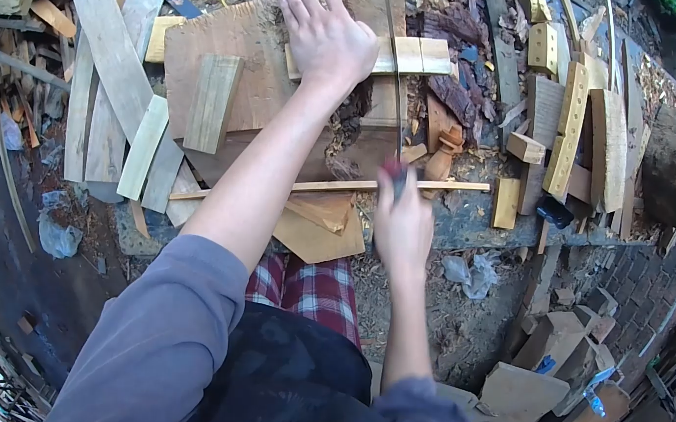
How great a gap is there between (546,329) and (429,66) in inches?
59.55

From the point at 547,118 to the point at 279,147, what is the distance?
0.554m

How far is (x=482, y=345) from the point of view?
5.256ft

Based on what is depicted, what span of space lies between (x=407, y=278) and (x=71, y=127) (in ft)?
2.293

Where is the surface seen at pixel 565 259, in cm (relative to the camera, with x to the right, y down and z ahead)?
(133.0, 22.6, 136.8)

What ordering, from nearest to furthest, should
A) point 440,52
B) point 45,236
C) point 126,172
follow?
1. point 440,52
2. point 126,172
3. point 45,236

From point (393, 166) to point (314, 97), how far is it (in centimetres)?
13.2

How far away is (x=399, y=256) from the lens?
339 mm

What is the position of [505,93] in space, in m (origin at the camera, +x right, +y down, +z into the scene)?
(0.338, -0.246, 0.507)

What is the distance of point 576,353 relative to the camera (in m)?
1.194

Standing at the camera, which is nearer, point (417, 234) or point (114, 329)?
point (114, 329)

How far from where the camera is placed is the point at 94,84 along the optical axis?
0.412 meters

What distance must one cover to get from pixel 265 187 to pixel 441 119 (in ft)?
1.328

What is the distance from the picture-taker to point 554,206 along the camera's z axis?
0.542 m

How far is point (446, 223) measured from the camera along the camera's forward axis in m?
0.609

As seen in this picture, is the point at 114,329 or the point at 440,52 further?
the point at 440,52

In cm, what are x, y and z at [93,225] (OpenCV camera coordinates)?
(-118.0, 2.7, 111.2)

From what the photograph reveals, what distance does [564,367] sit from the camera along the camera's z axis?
4.113 ft

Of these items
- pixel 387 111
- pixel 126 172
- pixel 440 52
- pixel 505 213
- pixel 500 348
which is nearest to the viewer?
pixel 440 52

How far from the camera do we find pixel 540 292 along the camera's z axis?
1.324 m

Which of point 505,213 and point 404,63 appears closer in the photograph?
point 404,63

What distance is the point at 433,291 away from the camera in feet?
4.663

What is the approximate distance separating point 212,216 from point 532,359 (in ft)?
5.600
